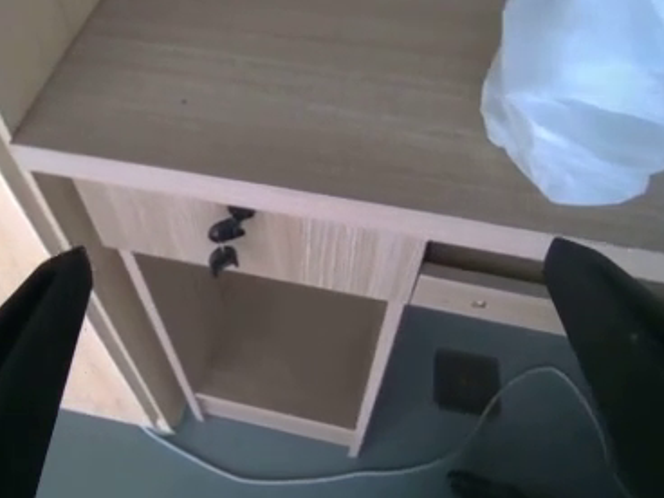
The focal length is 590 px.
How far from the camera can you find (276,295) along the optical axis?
105.8 cm

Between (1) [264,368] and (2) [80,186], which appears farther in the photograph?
(1) [264,368]

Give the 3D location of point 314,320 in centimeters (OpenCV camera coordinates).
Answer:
(-3.3, 12.8, 103.3)

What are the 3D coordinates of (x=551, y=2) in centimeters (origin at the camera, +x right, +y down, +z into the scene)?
(12.5, -14.2, 36.2)

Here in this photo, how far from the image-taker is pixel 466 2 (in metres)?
0.555

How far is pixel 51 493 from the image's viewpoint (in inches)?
37.38

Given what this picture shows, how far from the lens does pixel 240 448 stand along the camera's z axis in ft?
3.329

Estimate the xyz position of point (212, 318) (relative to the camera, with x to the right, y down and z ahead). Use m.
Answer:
(-0.200, 0.116, 0.944)

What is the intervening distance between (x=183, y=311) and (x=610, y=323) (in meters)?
0.733

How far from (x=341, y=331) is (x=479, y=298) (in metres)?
0.524

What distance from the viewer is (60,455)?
990mm

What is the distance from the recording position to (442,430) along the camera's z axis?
1.057 meters

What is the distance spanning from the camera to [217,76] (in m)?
0.479

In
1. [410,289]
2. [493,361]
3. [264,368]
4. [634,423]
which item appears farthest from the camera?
[493,361]

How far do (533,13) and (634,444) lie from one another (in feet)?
1.068

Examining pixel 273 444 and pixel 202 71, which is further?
pixel 273 444

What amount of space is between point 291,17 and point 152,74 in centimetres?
13.8

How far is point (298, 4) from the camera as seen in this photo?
0.541 m

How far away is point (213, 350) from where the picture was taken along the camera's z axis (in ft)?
3.230

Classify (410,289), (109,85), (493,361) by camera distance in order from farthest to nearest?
1. (493,361)
2. (410,289)
3. (109,85)

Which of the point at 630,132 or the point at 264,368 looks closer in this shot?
the point at 630,132

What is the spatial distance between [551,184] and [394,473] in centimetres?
75.3

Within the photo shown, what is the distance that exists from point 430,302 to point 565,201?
17.7 centimetres
